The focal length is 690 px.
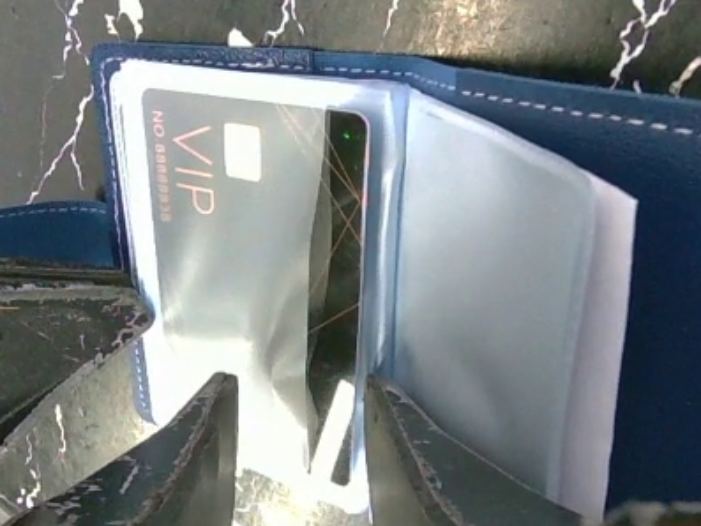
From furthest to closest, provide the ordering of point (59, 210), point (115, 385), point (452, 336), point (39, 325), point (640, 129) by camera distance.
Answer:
1. point (115, 385)
2. point (59, 210)
3. point (39, 325)
4. point (452, 336)
5. point (640, 129)

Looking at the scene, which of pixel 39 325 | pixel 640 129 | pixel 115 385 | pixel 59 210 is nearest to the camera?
pixel 640 129

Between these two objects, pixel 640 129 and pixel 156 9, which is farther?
pixel 156 9

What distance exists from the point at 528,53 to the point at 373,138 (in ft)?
0.098

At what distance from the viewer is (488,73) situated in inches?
4.58

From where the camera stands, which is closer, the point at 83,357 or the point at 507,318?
the point at 507,318

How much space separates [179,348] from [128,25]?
0.250ft

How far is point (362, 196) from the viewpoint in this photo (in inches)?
5.08

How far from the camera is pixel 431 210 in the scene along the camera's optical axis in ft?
0.395

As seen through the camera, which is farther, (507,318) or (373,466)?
(373,466)

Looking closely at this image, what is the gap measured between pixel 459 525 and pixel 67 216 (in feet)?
0.460

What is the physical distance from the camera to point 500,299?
0.357 ft

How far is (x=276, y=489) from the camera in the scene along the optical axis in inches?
7.21

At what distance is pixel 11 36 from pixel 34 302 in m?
0.077

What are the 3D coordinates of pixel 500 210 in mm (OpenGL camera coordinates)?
(22, 8, -106)

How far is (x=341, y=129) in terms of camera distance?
0.413 feet

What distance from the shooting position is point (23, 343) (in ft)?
0.485

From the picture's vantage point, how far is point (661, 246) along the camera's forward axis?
9.9cm

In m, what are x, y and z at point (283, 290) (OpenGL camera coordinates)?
(-0.014, -0.006, -0.146)

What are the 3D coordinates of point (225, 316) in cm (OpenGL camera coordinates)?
(-2.9, -1.2, -15.6)

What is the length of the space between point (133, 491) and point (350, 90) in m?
0.076

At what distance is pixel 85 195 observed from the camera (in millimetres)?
183
